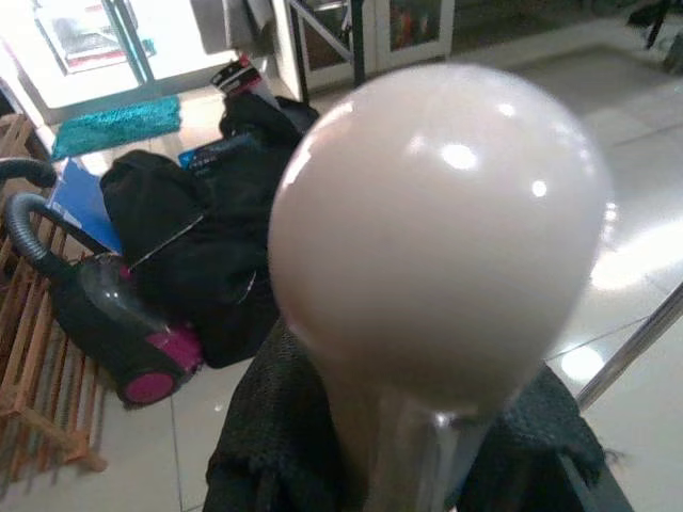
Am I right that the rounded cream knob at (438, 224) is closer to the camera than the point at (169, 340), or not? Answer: Yes
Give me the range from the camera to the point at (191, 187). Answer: 85.3 cm
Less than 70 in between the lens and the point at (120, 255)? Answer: Yes
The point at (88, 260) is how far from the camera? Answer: 77.2 cm
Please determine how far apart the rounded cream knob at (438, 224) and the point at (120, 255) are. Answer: 83.6 cm
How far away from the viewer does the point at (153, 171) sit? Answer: 84.2 cm
